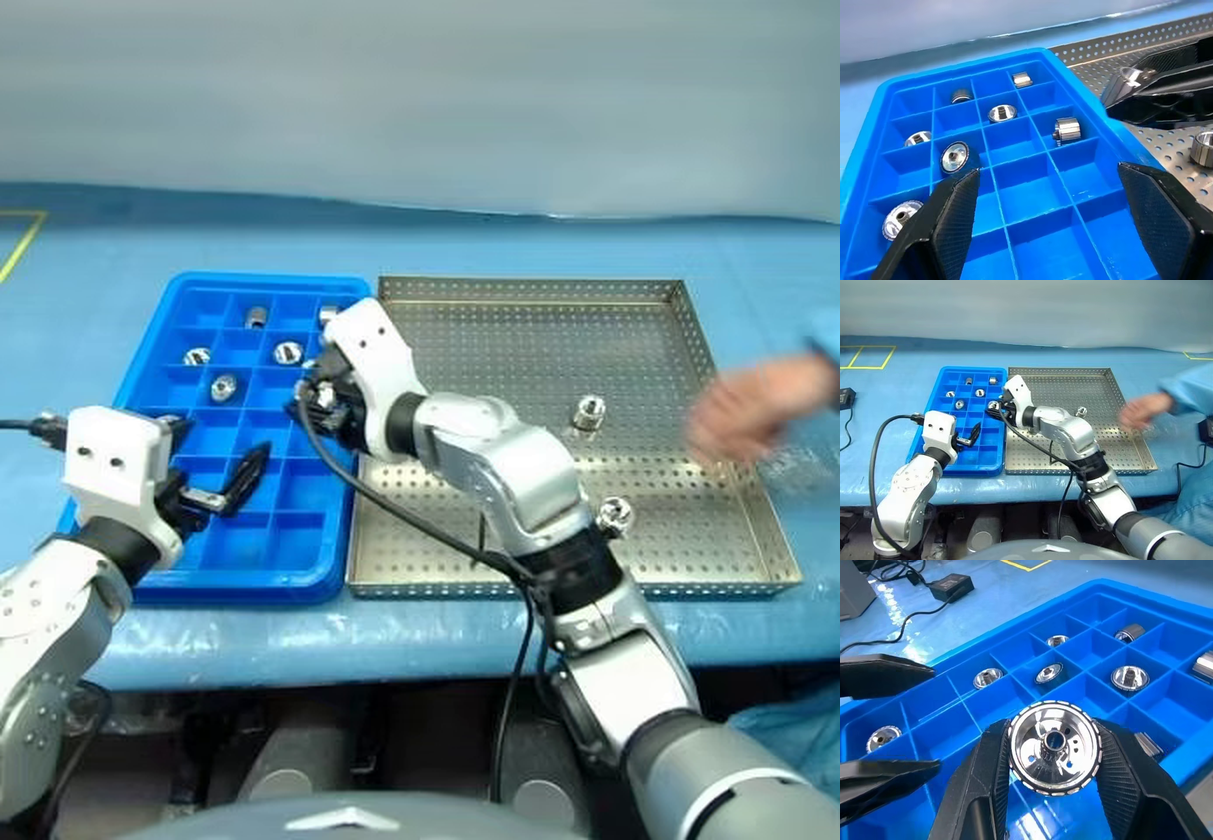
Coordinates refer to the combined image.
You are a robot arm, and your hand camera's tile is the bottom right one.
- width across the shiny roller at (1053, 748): 0.035 m
